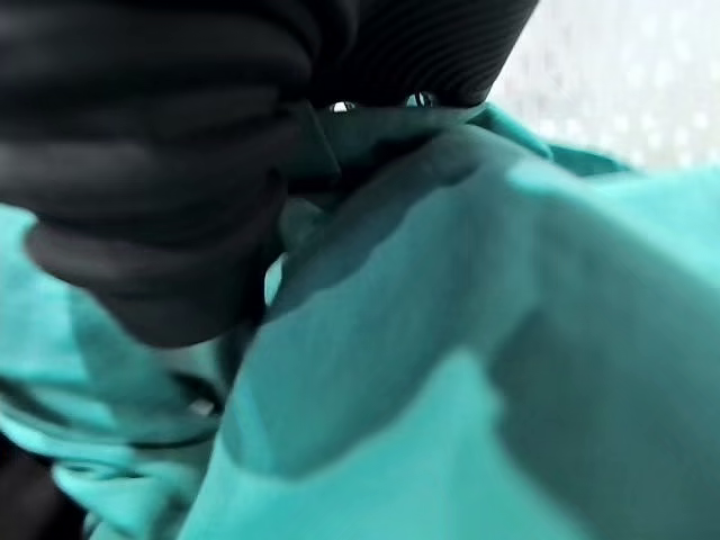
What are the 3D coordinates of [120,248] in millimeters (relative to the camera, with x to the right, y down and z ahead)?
(-48, -8, 77)

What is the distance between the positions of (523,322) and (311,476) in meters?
0.061

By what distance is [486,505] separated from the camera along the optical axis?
6.7 centimetres

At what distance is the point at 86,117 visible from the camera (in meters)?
0.063

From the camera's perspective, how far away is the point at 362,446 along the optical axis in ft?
0.258

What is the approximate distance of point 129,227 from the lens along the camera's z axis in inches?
2.90

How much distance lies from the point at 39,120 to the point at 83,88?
1.7 cm

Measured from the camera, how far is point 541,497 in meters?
0.066

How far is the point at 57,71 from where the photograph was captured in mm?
63

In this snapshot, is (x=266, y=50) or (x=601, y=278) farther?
(x=601, y=278)

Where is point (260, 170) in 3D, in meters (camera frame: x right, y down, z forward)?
(-0.018, -0.026, 0.078)

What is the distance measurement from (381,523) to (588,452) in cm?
4.3

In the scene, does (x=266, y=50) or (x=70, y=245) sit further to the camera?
(x=70, y=245)

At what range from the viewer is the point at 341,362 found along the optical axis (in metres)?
0.086

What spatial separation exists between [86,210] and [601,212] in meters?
0.117

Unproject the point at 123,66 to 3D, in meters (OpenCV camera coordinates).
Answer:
(-0.048, -0.048, 0.077)

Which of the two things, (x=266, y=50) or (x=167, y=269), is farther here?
(x=167, y=269)

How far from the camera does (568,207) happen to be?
94 millimetres

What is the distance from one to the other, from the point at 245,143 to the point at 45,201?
0.128 feet

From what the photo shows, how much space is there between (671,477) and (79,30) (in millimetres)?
123

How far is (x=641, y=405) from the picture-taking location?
73mm
